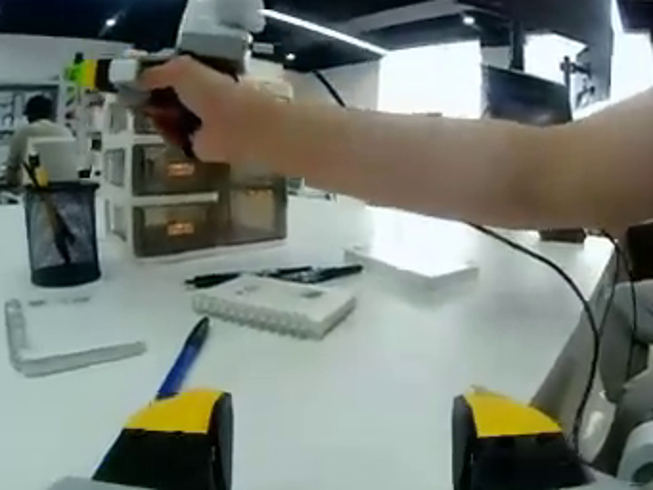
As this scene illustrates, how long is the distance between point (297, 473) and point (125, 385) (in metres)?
0.11

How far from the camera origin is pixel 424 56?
4.97 m

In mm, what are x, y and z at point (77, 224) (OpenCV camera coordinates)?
(-243, -13, 341)

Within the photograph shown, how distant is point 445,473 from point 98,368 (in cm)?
19.6

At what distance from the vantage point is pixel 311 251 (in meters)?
0.55

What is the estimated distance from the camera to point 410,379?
8.80 inches

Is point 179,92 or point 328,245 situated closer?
point 179,92

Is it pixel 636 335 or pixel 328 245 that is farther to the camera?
pixel 636 335

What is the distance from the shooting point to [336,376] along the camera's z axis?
229mm

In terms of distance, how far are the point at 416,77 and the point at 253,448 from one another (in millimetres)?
5605

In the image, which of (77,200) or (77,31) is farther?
(77,31)

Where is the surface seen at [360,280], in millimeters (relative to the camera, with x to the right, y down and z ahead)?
(35, 37, 416)

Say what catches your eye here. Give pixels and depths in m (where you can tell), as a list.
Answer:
- blue pen (182, 360): 0.223 m
- black mesh pen cup (62, 240)
- white slab (416, 265): 0.427 m
- notebook (274, 305): 0.305 m

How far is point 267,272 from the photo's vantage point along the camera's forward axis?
1.316 feet

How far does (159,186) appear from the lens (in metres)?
0.43

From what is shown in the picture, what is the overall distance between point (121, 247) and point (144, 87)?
260 mm

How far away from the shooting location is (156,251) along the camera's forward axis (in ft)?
1.44

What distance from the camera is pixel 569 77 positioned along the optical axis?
1.62 meters
